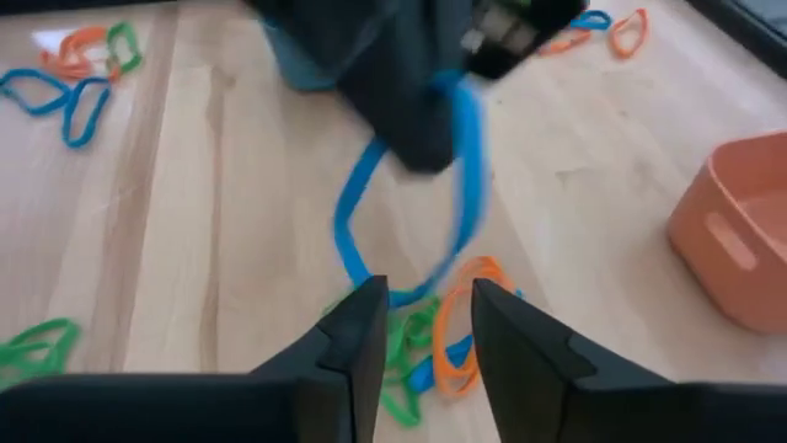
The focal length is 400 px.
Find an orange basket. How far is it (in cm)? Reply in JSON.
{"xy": [728, 220], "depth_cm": 20.4}
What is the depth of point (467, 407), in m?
0.198
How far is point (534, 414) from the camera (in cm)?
7.0
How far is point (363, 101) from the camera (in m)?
0.104
